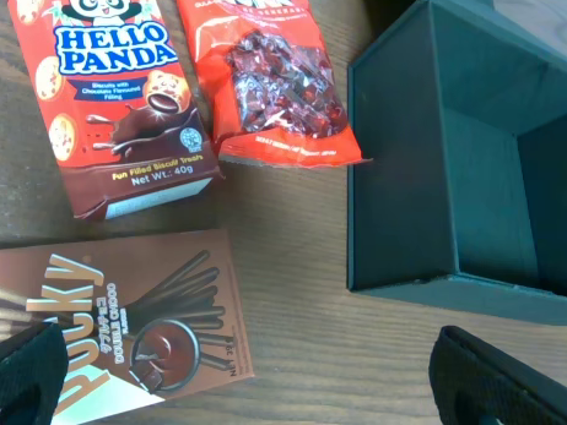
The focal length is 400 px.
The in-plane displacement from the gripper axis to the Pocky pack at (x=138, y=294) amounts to 5.0 centimetres to the left and 4.7 centimetres down.
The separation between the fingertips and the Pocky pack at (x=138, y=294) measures 10.3 centimetres.
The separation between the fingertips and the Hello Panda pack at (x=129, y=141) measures 12.4 centimetres.
